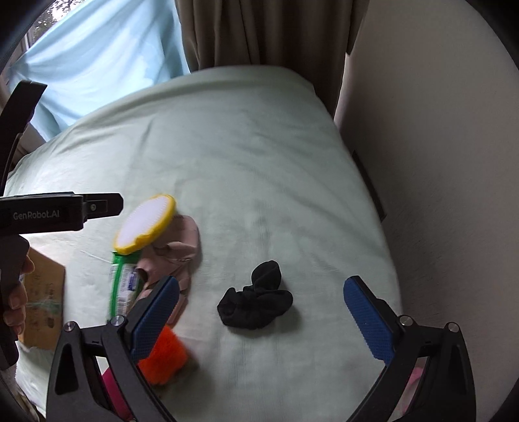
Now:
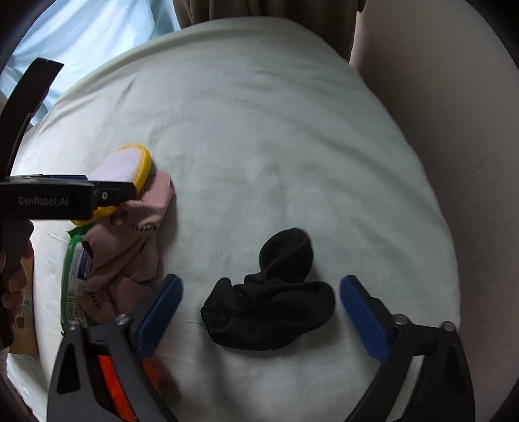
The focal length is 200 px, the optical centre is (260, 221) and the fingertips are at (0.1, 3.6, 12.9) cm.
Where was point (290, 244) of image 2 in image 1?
[267, 269]
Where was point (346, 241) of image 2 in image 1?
[305, 268]
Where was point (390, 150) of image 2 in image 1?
[347, 202]
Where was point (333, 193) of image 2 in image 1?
[299, 238]
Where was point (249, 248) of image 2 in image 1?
[246, 271]
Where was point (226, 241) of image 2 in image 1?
[232, 266]
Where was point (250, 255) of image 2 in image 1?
[247, 275]
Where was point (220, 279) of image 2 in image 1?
[229, 288]
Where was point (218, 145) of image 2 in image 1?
[226, 201]
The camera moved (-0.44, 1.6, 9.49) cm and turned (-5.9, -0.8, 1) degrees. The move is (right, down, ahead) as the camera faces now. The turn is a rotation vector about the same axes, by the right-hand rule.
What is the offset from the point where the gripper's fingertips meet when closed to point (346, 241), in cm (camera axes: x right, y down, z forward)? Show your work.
In image 1: (305, 268)
Lens distortion: small
With the camera's turn undone = (305, 268) rotated by (5.9, 0.8, -1) degrees = (308, 246)
Parallax in x = 308 - 346 = -38 px
Pixels from centre = 308 - 260 = 48 px
Depth = (focal length · move right - pixels from centre · move ahead) / parallax = (200 · (-0.44) - 48 · 9.49) / (-38) = (-88 - 455.52) / (-38) = -543.52 / (-38) = 14.3 cm
Right of the camera ≈ 6.6 cm
Down from the camera ≈ 1.5 cm
Offset = (right, down, depth) - fingertips = (6.6, 1.5, 14.3) - (0.1, 3.6, 12.9) = (6.5, -2.1, 1.4) cm
Between the fingers? no
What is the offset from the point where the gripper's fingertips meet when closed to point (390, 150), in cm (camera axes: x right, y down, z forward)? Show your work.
In image 1: (347, 202)
Lens distortion: too large to triangulate
Estimated depth ≈ 16.0 cm
Right of the camera ≈ 13.0 cm
Down from the camera ≈ -7.1 cm
Offset = (right, down, depth) - fingertips = (13.0, -7.1, 16.0) - (0.1, 3.6, 12.9) = (12.9, -10.7, 3.1) cm
Between the fingers? no
